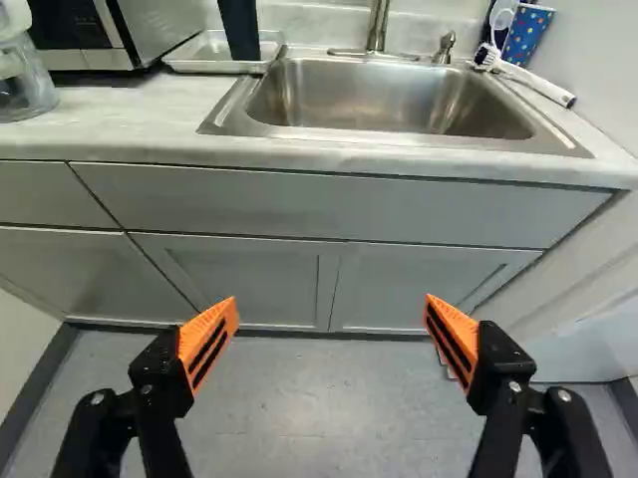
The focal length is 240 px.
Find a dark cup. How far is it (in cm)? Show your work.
Pixel: (239, 28)
Endpoints: (225, 31), (258, 28)
Size in pixels = √((258 - 225)² + (31 - 28)²) = 33 px
True size ≈ 7.3 cm
Distance from the camera = focal length × true size / size in pixels = 240 × 7.3 / 33 = 53.1 cm
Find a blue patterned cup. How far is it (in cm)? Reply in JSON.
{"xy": [526, 35], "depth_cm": 55.6}
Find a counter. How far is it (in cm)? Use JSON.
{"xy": [329, 151], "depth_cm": 35.0}
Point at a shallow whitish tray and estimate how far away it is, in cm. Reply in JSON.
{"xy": [189, 66], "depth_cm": 49.4}
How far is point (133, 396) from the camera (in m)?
0.101
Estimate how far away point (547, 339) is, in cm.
57.5
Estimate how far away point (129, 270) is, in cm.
61.3
